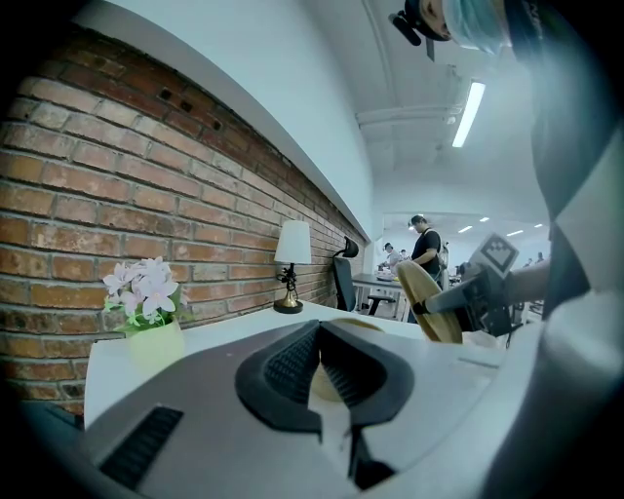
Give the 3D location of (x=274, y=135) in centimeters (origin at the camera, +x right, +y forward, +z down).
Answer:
(-15.2, 48.4, -43.9)

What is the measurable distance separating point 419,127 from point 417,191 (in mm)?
1324

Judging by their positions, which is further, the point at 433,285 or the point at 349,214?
the point at 349,214

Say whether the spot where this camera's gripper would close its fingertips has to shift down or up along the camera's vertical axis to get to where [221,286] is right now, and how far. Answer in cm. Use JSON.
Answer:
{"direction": "down", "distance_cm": 7.2}

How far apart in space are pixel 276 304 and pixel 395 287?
1.541 metres

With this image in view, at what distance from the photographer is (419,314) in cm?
22.9

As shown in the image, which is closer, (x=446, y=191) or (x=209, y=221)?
(x=209, y=221)

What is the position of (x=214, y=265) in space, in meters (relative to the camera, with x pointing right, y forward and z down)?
(-0.312, 0.410, 0.055)

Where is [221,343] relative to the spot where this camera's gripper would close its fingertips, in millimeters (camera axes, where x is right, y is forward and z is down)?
(-245, 196, 194)

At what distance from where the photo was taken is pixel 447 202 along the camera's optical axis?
2337 mm

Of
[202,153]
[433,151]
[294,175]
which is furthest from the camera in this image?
[433,151]

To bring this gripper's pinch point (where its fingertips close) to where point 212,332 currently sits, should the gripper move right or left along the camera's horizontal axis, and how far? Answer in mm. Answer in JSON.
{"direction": "left", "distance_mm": 298}

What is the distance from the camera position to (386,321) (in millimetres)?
555

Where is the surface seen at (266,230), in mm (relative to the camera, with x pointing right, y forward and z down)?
(-200, 611, -76)

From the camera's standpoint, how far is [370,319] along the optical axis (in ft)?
1.872

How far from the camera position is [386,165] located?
9.235 feet

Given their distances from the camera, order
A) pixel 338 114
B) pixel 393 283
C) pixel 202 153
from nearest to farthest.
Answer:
pixel 202 153 → pixel 338 114 → pixel 393 283

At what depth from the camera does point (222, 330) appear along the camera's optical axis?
36.3 centimetres

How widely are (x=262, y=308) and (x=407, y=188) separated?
3442mm

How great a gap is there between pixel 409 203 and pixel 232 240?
3332mm

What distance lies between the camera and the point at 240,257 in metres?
0.498

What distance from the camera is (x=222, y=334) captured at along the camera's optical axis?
0.345 meters

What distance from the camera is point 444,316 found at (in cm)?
17.1

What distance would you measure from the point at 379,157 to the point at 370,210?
47.83 inches

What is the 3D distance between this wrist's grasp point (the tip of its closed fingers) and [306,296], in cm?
87.2

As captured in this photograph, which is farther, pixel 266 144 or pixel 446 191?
pixel 446 191

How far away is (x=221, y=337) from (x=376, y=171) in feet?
12.392
